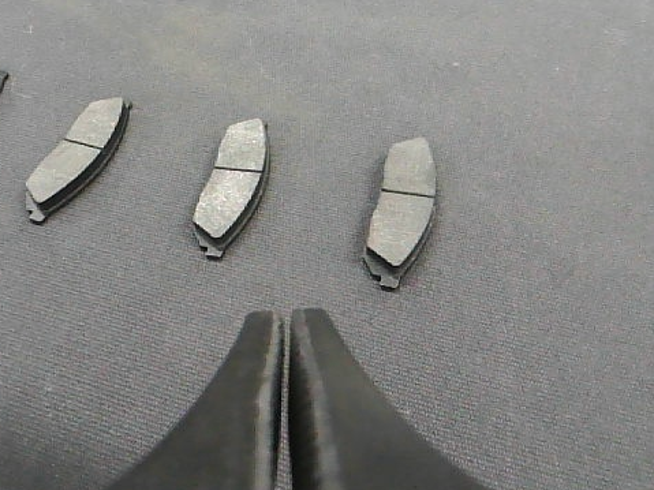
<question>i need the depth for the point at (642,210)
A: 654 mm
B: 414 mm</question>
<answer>B: 414 mm</answer>
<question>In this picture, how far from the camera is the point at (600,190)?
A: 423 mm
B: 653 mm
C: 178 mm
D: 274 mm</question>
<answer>A: 423 mm</answer>
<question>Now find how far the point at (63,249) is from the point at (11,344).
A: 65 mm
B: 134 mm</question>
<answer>A: 65 mm</answer>
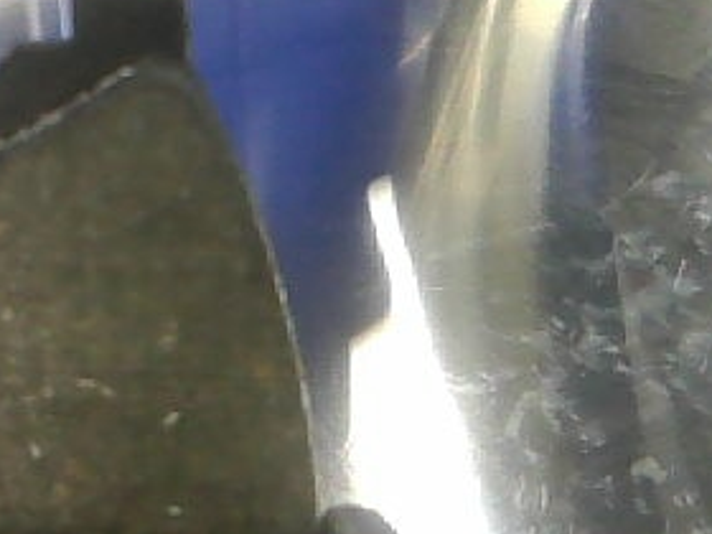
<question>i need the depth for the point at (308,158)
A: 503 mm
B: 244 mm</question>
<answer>A: 503 mm</answer>
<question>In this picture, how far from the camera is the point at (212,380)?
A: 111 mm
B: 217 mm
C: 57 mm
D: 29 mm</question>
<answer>A: 111 mm</answer>
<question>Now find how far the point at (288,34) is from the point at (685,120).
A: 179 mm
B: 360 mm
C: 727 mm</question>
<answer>A: 179 mm</answer>
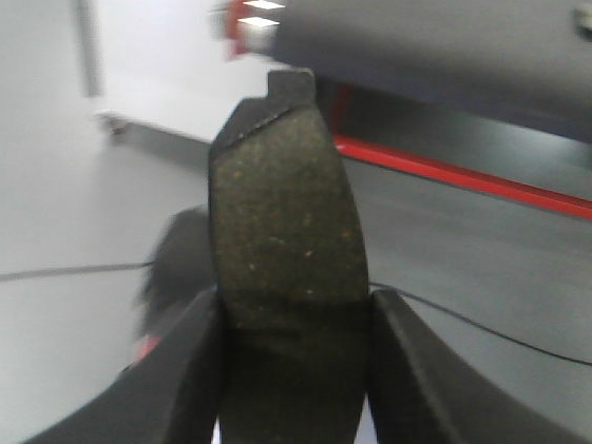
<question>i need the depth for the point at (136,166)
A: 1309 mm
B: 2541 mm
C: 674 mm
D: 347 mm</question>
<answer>A: 1309 mm</answer>
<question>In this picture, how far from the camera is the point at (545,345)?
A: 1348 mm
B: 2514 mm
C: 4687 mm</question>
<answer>A: 1348 mm</answer>
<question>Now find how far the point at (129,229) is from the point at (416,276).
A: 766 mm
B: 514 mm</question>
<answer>A: 766 mm</answer>
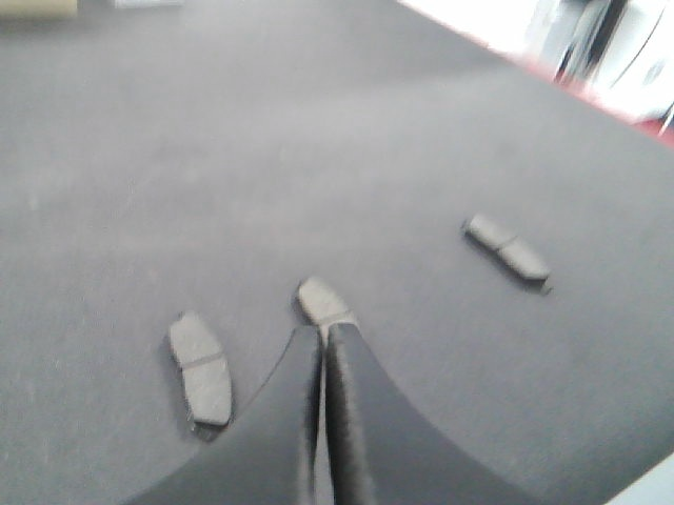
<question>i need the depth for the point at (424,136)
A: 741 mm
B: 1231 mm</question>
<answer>A: 741 mm</answer>
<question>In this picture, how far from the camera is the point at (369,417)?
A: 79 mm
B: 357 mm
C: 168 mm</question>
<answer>A: 79 mm</answer>
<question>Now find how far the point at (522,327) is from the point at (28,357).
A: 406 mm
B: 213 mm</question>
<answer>A: 406 mm</answer>
